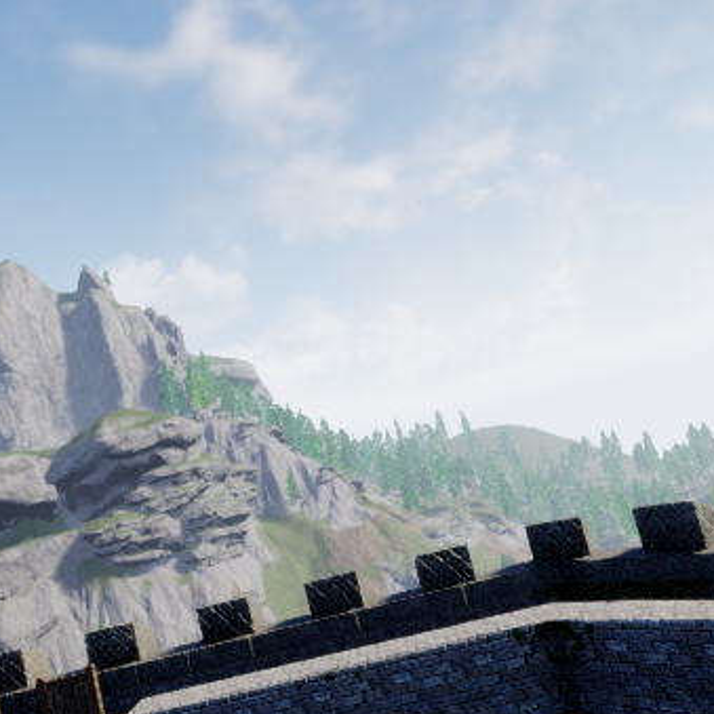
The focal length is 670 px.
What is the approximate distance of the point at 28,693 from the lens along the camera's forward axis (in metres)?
16.0

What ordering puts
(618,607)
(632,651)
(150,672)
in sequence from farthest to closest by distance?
(150,672) > (618,607) > (632,651)

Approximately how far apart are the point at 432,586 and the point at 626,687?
5.88 m

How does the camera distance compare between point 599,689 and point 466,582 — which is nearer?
point 599,689

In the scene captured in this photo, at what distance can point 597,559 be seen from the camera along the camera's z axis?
1585 centimetres

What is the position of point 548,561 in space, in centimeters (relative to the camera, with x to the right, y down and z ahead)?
(467, 519, 1666)

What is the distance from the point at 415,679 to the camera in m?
12.1

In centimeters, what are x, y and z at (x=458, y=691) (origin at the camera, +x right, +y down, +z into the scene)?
(181, 621, 1209)

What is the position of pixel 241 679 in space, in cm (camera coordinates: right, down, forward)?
(-232, 648, 1288)

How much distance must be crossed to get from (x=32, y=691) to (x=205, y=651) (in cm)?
450

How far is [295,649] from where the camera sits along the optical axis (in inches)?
636

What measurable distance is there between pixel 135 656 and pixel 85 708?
3820 mm

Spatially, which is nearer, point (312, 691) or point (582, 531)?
point (312, 691)

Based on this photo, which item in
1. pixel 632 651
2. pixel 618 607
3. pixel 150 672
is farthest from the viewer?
pixel 150 672

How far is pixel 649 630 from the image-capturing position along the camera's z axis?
11.0m

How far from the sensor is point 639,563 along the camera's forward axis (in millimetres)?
15137

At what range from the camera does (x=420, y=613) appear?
16.3m

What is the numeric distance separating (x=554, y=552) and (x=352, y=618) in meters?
5.22

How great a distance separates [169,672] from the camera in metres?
16.0

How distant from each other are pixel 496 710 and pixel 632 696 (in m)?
2.35

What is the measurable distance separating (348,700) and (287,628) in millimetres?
4397

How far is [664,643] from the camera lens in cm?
1084
